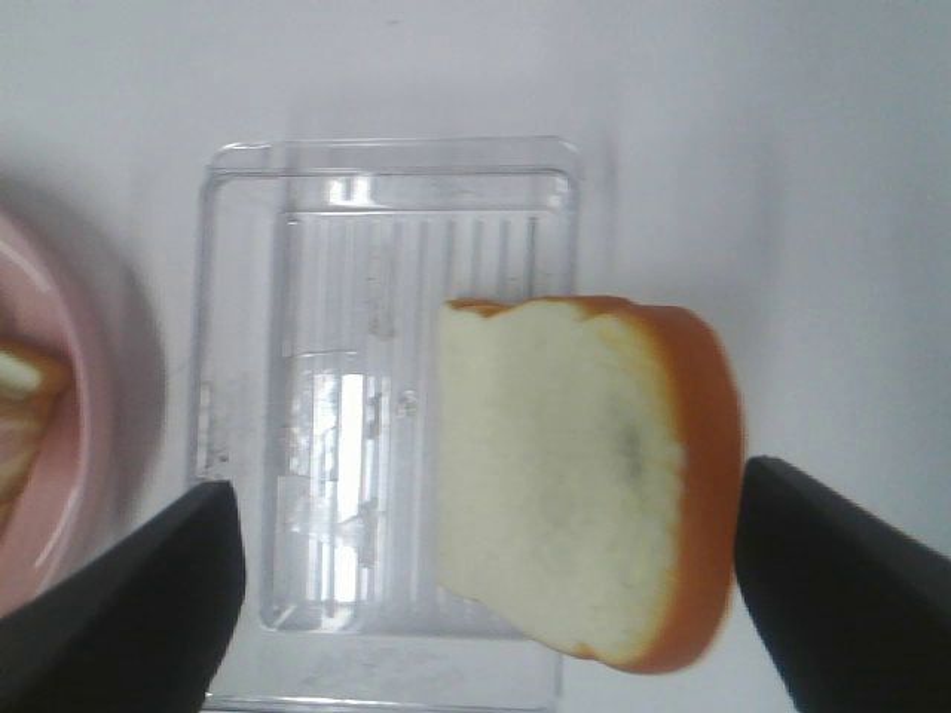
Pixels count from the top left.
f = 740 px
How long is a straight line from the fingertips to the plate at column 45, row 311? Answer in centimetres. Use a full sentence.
The Euclidean distance from the gripper fingertips to the plate is 26 cm.

